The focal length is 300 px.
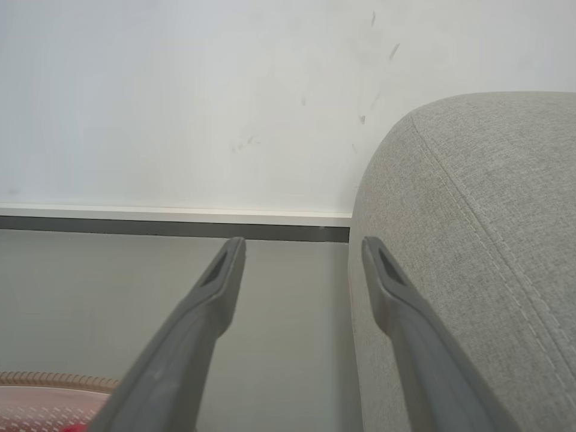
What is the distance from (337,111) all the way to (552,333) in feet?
1.322

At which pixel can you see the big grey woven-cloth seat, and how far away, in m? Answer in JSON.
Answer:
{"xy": [529, 240], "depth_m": 0.119}

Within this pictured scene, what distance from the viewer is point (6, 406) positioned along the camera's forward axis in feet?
0.920

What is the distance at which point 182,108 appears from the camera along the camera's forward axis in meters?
0.471

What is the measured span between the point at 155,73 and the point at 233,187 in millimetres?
204

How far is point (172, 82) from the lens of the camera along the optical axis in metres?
0.451

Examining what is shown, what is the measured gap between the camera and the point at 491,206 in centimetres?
14.4

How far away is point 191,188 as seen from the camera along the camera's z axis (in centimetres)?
55.9

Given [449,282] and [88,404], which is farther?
[88,404]

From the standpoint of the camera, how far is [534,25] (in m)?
0.341

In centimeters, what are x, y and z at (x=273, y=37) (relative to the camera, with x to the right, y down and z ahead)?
(-1.8, -23.4, 39.9)

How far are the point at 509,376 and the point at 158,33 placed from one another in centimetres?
50.9

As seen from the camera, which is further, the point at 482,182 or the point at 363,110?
the point at 363,110

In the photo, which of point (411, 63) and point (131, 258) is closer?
point (411, 63)

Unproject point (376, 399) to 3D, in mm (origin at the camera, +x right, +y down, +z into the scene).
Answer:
(62, 129, 190)

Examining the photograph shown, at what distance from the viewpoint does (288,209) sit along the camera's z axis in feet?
1.840

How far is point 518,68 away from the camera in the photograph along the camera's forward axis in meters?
0.370

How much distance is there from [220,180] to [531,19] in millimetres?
502
